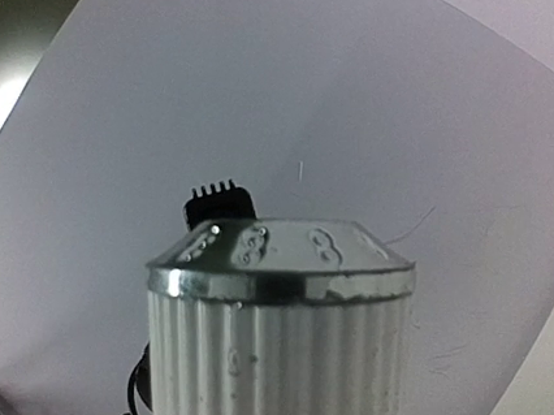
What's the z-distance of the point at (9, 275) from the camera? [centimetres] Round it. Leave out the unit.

68

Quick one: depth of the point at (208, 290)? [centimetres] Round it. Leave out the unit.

5

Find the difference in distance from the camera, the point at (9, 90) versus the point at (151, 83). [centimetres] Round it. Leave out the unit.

38

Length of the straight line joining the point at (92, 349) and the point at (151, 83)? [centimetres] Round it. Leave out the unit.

44

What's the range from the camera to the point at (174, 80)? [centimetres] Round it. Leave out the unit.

68

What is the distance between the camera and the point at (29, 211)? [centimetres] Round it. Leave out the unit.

68

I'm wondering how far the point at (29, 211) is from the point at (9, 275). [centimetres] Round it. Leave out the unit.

12

